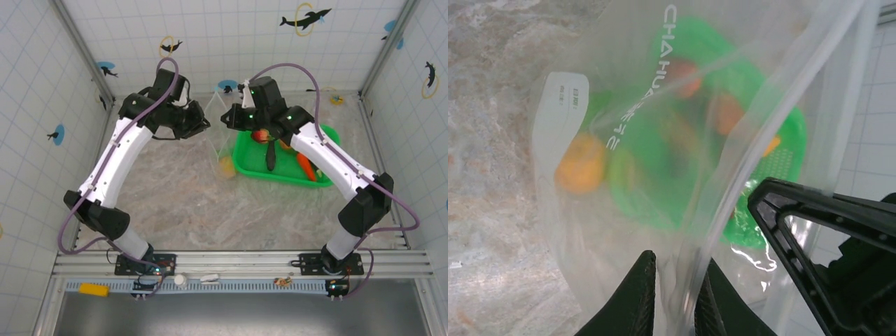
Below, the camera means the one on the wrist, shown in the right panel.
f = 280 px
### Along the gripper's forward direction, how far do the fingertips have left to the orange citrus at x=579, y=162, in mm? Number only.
225

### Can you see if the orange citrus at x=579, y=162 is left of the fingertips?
yes

